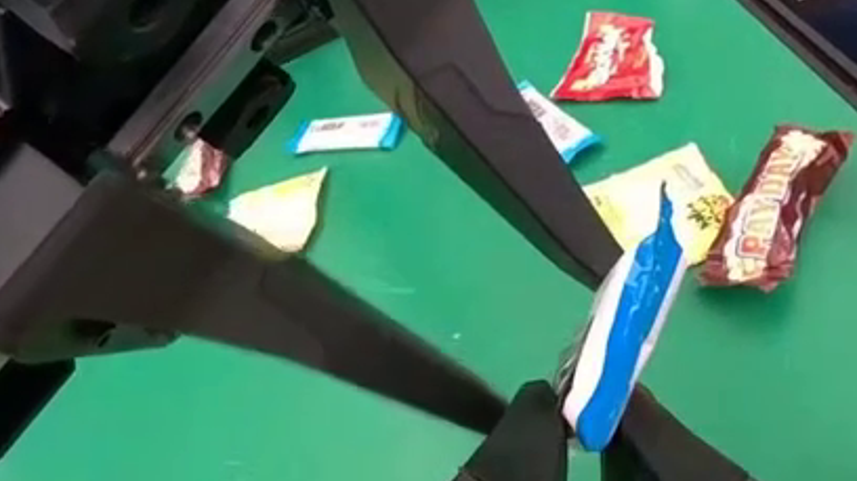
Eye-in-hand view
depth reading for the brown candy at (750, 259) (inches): 11.6
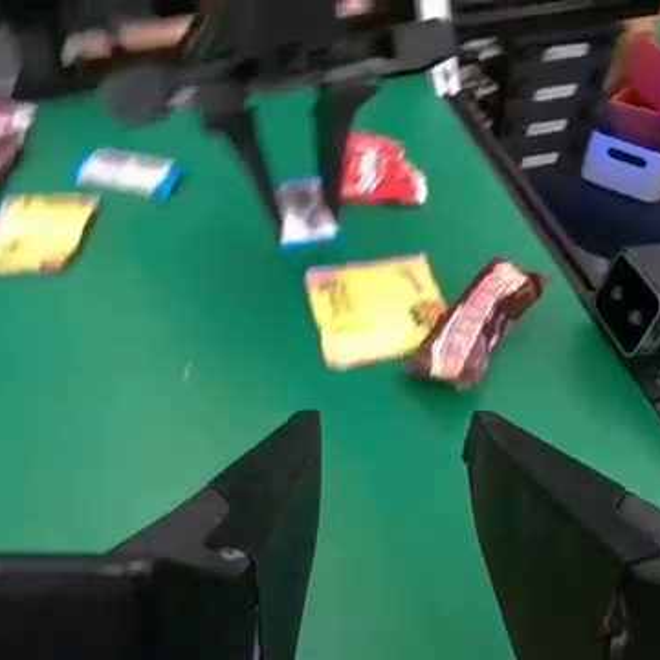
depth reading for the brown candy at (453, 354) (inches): 12.0
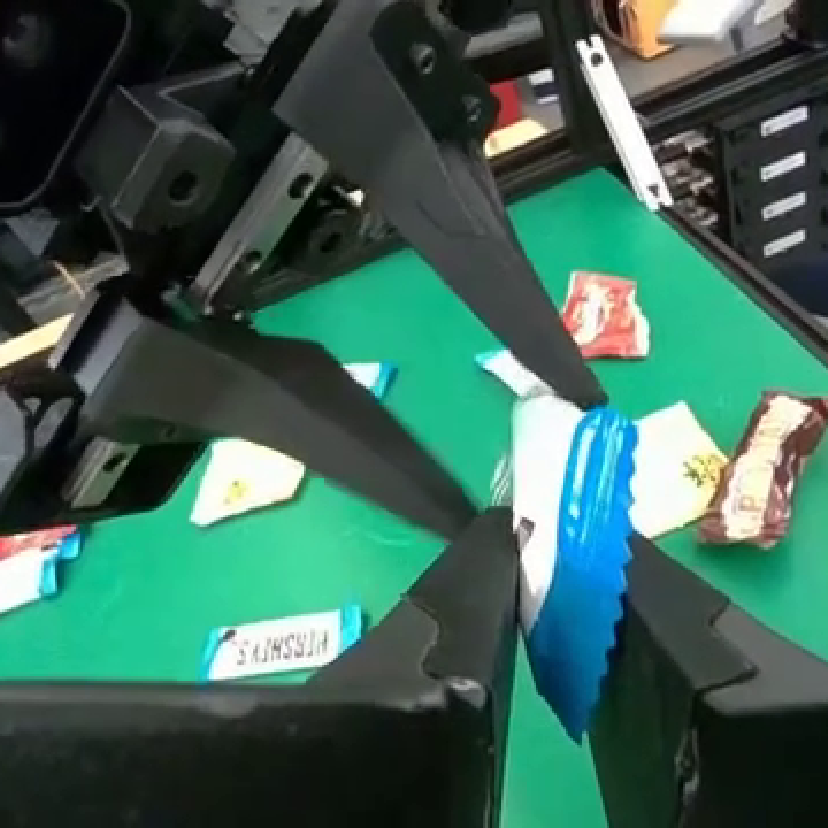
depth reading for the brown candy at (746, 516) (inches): 13.3
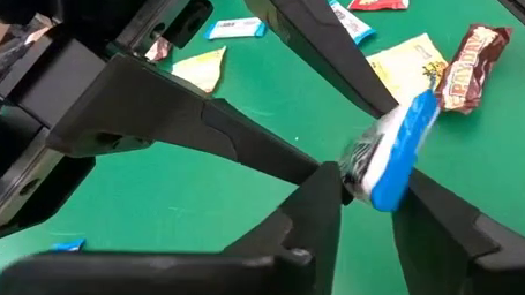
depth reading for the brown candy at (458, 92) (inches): 11.7
